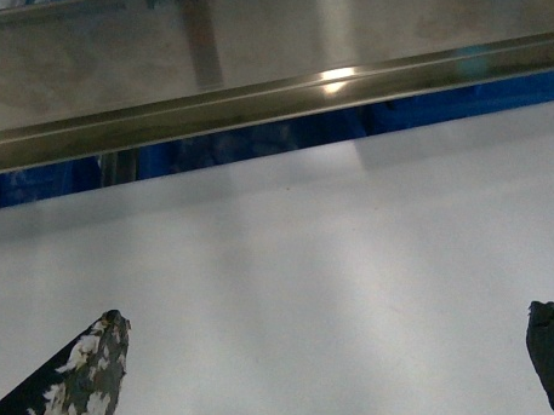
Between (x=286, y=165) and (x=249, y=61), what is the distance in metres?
0.129

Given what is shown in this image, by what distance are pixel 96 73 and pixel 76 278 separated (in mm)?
155

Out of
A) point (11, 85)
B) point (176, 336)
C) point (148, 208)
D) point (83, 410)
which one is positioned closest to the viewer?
point (83, 410)

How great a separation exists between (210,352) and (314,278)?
0.085m

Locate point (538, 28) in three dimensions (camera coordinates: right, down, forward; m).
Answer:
(0.164, -0.113, 0.305)

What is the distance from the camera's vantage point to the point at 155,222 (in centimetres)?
37.3

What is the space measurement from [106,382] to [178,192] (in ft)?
1.002

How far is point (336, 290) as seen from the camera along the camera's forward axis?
1.098 feet

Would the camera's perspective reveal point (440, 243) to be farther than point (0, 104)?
Yes

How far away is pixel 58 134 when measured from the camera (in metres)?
0.299

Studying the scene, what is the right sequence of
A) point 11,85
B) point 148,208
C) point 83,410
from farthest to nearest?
point 148,208
point 11,85
point 83,410

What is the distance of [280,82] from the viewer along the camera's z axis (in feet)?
0.979

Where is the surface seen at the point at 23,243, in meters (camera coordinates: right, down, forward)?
(-0.188, 0.027, 0.368)

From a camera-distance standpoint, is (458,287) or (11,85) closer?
(11,85)

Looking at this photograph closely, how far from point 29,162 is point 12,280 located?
0.102 meters

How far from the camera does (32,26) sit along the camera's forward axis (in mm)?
239

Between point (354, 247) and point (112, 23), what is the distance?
8.33 inches

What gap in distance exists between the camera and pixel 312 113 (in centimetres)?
29.9

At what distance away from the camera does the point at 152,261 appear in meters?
0.354

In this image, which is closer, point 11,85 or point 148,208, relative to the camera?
point 11,85

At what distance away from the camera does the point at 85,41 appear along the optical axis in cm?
25.1

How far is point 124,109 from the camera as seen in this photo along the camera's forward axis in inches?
11.78

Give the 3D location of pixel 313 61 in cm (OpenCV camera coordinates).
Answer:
(2.2, -8.7, 29.1)
